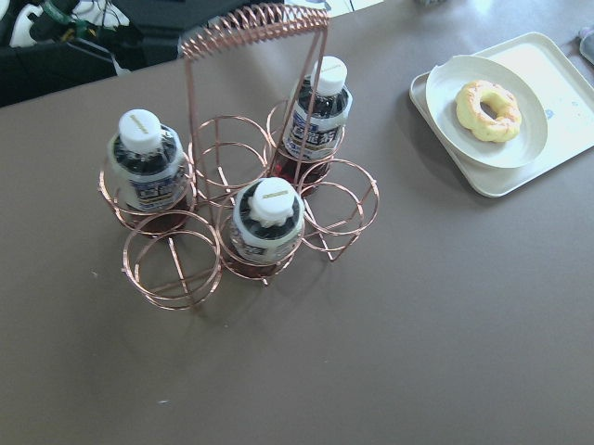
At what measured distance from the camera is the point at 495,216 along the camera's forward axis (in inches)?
23.68

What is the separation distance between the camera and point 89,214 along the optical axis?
0.530 meters

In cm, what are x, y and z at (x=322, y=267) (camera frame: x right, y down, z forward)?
(3.2, 5.4, 54.5)

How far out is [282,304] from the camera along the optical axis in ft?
1.715

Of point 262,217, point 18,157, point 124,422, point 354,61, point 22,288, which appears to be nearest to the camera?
point 262,217

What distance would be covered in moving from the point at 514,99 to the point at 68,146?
619mm

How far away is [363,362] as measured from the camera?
511 millimetres

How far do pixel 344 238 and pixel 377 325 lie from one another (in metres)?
0.117

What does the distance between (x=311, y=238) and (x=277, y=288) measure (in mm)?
79

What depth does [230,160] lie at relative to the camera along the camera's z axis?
1.901 ft

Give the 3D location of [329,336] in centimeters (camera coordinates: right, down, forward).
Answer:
(3.8, 13.4, 51.6)

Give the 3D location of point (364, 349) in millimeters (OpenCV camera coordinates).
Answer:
(80, 149, 516)

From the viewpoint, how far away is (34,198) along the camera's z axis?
0.528 m

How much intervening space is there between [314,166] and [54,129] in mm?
344

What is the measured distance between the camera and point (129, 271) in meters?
0.503

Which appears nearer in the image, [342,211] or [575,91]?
[342,211]

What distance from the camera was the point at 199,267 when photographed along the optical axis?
52.5 centimetres

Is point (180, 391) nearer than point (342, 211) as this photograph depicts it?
Yes

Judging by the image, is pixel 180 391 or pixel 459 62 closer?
pixel 180 391

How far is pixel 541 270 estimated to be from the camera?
583 millimetres

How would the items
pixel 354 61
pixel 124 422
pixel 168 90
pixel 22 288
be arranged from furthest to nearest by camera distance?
1. pixel 354 61
2. pixel 168 90
3. pixel 22 288
4. pixel 124 422

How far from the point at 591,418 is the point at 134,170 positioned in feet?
1.960

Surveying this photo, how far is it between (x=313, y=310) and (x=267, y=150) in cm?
22.4
